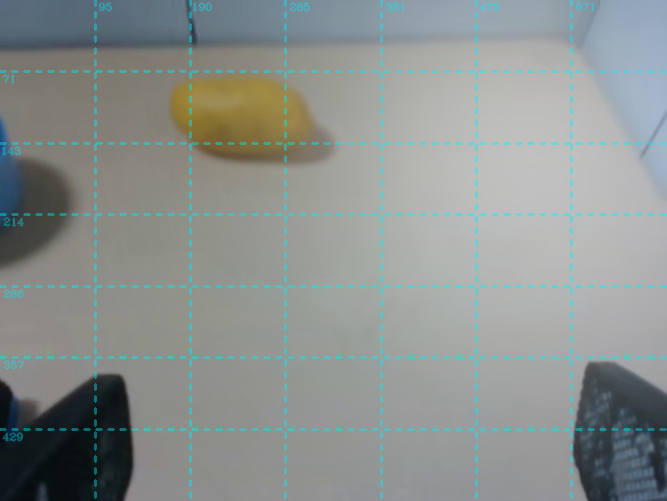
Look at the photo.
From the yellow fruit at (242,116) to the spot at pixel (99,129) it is fourteen centimetres.
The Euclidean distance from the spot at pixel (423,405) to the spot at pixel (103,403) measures thirty-three centimetres.
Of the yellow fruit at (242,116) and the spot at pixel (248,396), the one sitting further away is the yellow fruit at (242,116).
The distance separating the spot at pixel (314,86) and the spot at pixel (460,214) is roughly twenty centimetres.
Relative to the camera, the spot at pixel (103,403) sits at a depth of eleven centimetres.
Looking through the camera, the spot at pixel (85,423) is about ten centimetres away.
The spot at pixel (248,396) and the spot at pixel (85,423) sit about thirty-two centimetres from each other.
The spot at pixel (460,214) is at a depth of fifty-two centimetres.
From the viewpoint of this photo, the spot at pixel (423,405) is forty-two centimetres away.
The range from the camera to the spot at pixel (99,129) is fifty-six centimetres.
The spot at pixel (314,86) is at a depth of sixty-one centimetres.
